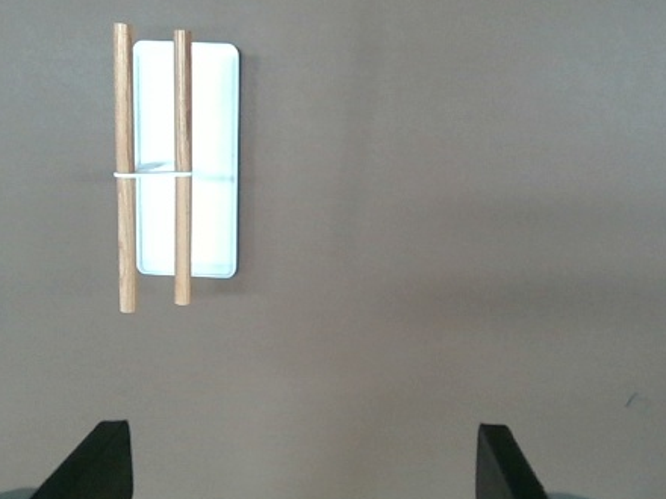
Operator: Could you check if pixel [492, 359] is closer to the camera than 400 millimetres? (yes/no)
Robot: no
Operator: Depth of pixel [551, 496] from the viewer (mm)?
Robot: Depth: 683 millimetres.
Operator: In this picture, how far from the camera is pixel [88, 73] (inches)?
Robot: About 23.7 inches.
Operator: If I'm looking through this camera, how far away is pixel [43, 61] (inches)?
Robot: It's 23.6 inches away.
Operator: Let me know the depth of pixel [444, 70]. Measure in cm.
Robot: The depth is 59.4 centimetres.
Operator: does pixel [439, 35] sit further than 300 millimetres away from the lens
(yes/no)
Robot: yes
